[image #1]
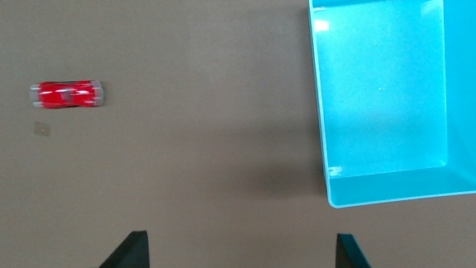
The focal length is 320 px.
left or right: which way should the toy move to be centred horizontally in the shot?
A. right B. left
A. right

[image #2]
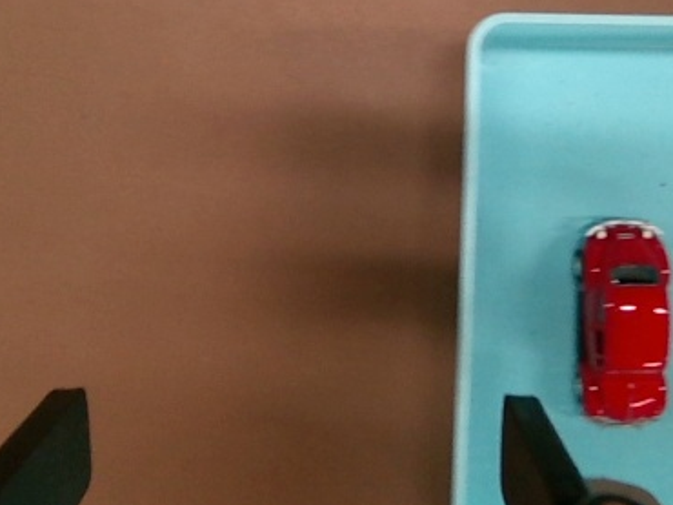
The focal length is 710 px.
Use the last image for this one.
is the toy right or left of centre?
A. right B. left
A. right

